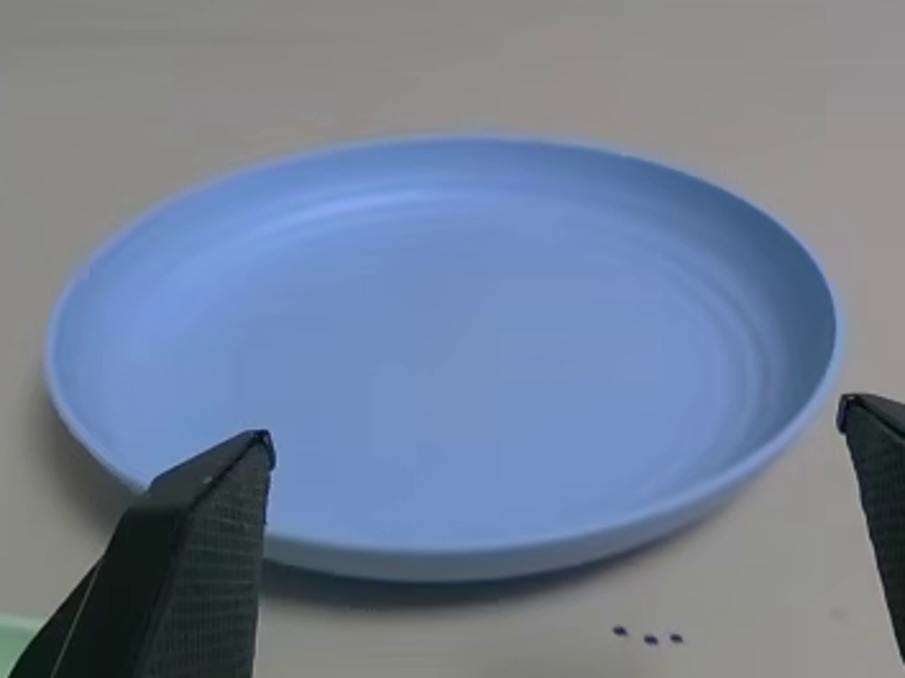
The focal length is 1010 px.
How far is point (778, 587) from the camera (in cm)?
20.0
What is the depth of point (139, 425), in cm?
23.4
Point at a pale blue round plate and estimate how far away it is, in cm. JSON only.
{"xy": [443, 349], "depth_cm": 26.4}
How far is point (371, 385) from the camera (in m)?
0.252
